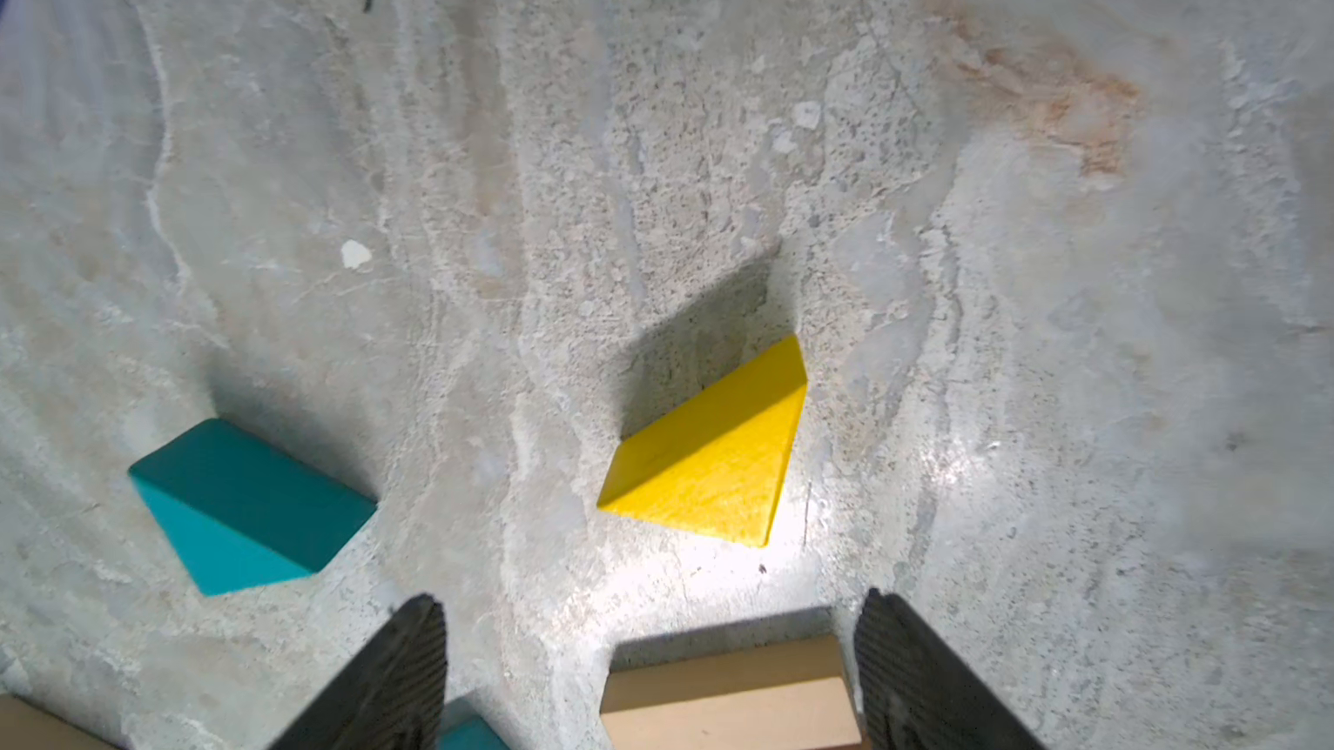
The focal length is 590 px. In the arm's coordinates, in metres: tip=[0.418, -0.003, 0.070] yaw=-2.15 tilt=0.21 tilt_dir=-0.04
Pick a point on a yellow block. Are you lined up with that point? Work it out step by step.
Yellow block: pixel (698, 470)
Going straight down, the gripper lands at: (670, 506)
Error right in the picture ≈ 0.006 m
Error up in the picture ≈ 0.009 m
Picture right, in the arm's axes = (cos(yaw), sin(yaw)) = (cos(-2.15), sin(-2.15)) = (-0.547, -0.837)
Picture up, in the arm's axes = (-sin(yaw), cos(yaw)) = (0.837, -0.547)
Move = error right * picture right + error up * picture up = 0.006 * (-0.547, -0.837) + 0.009 * (0.837, -0.547) = (0.004, -0.010) m
Target = tip + move = (0.418, -0.003) + (0.004, -0.010) = (0.422, -0.013) m
Length of the move = sqrt(0.004^2 + (-0.010)^2) = 0.011 m
Lined up (within 0.02 m)? 0.011 < 0.02, so yes
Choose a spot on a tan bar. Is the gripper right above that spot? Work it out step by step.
Tan bar: pixel (757, 702)
Going straight down, the gripper lands at: (670, 506)
Error right in the picture ≈ 0.025 m
Error up in the picture ≈ -0.075 m
Picture right, in the arm's axes = (cos(yaw), sin(yaw)) = (cos(-2.15), sin(-2.15)) = (-0.547, -0.837)
Picture up, in the arm's axes = (-sin(yaw), cos(yaw)) = (0.837, -0.547)
Move = error right * picture right + error up * picture up = 0.025 * (-0.547, -0.837) + (-0.075) * (0.837, -0.547) = (-0.076, 0.020) m
Target = tip + move = (0.418, -0.003) + (-0.076, 0.020) = (0.342, 0.017) m
Length of the move = sqrt((-0.076)^2 + 0.020^2) = 0.079 m
Lined up (within 0.02 m)? 0.079 >= 0.02, so no
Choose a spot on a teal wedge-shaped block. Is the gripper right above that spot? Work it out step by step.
Teal wedge-shaped block: pixel (258, 517)
Going straight down, the gripper lands at: (670, 506)
Error right in the picture ≈ -0.115 m
Error up in the picture ≈ -0.019 m
Picture right, in the arm's axes = (cos(yaw), sin(yaw)) = (cos(-2.15), sin(-2.15)) = (-0.547, -0.837)
Picture up, in the arm's axes = (-sin(yaw), cos(yaw)) = (0.837, -0.547)
Move = error right * picture right + error up * picture up = -0.115 * (-0.547, -0.837) + (-0.019) * (0.837, -0.547) = (0.047, 0.107) m
Target = tip + move = (0.418, -0.003) + (0.047, 0.107) = (0.465, 0.104) m
Length of the move = sqrt(0.047^2 + 0.107^2) = 0.117 m
Lined up (within 0.02 m)? 0.117 >= 0.02, so no
